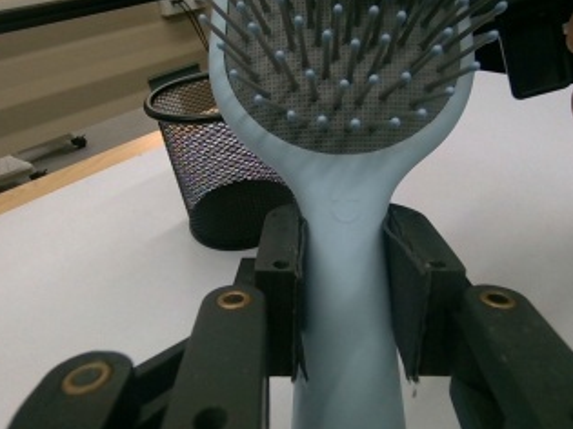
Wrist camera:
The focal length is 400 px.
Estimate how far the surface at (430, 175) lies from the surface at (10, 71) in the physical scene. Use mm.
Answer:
Approximately 1294 millimetres.
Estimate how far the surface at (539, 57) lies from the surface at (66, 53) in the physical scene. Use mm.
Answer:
Approximately 1393 millimetres.
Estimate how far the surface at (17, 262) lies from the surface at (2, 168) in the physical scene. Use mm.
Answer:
Approximately 1686 millimetres.
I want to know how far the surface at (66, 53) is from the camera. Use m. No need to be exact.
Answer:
Approximately 1.23 metres.
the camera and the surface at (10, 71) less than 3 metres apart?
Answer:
Yes.
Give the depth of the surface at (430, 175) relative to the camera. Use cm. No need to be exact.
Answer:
Approximately 32 centimetres.
